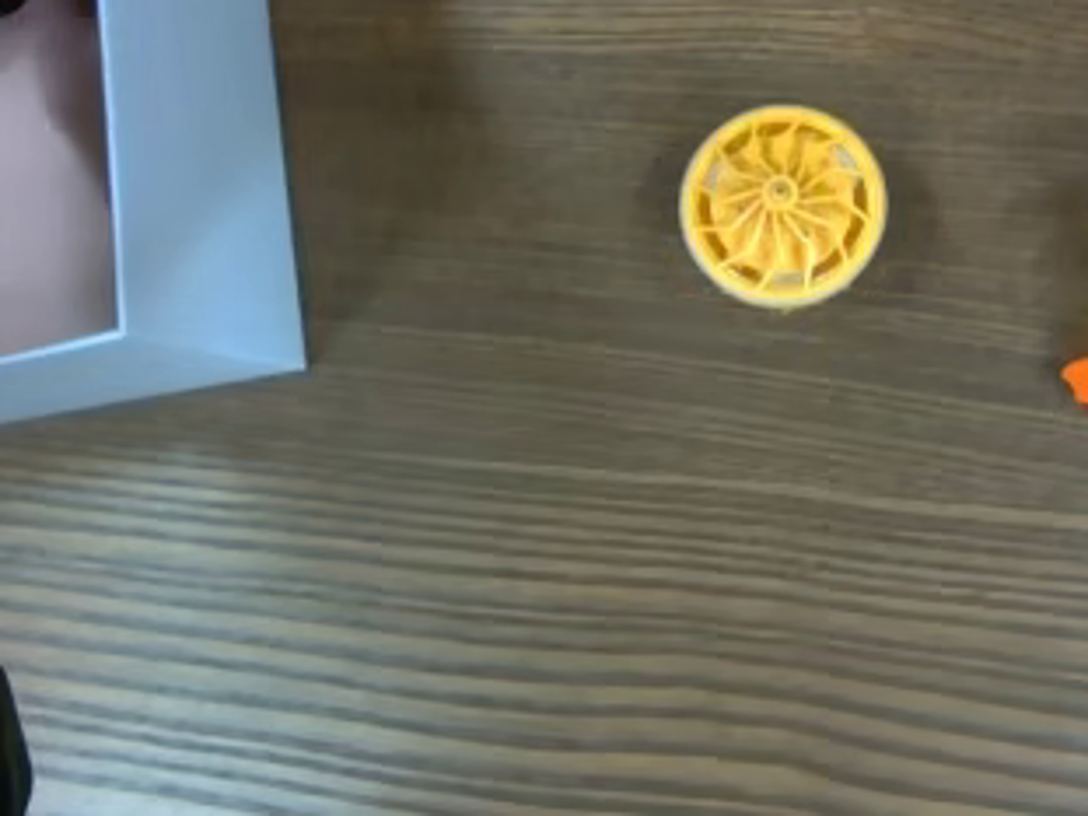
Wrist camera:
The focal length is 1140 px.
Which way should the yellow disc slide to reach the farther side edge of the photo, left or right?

left

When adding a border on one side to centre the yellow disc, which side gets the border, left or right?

right

